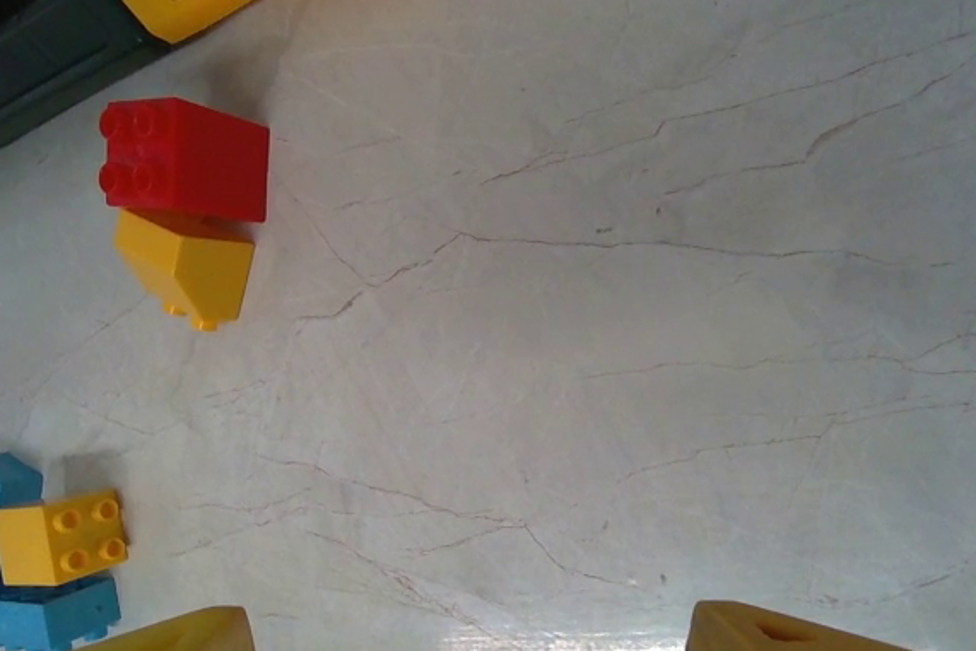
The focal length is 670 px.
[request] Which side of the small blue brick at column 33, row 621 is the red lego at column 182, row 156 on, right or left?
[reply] Right.
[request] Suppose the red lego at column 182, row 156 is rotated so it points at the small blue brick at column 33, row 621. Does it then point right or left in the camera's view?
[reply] Left.
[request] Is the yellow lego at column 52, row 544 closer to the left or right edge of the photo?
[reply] Left.
